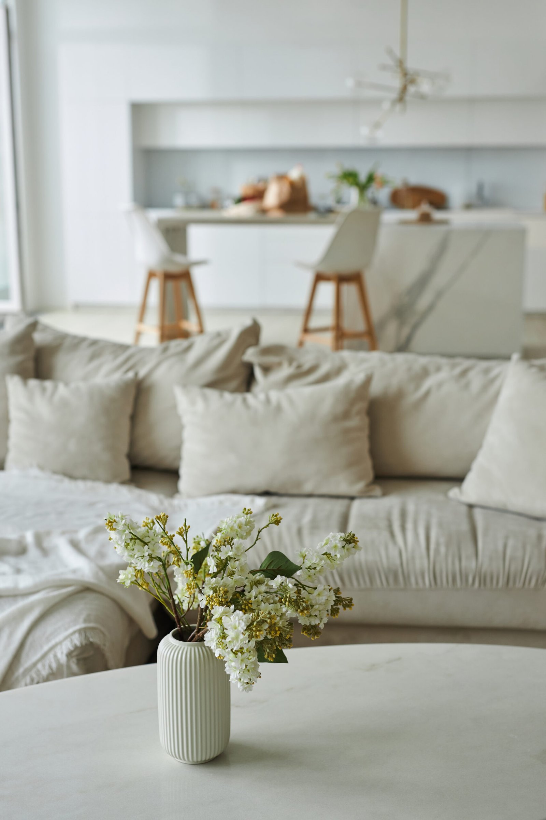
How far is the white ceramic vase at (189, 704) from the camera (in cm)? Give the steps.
Edge pixels: (177, 628), (176, 759)
True size ≈ 16.8 cm
Apparent size = sqrt((177 - 176)^2 + (759 - 628)^2) = 131 px
Focal length ≈ 850 px
Distance from the camera = focal length * true size / apparent size = 850 * 16.8 / 131 = 109.0 cm
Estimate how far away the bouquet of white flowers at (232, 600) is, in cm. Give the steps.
Edge pixels: (115, 549), (359, 549)
True size ≈ 29.8 cm
Apparent size = 359 - 115 = 244 px
Distance from the camera = focal length * true size / apparent size = 850 * 29.8 / 244 = 103.8 cm
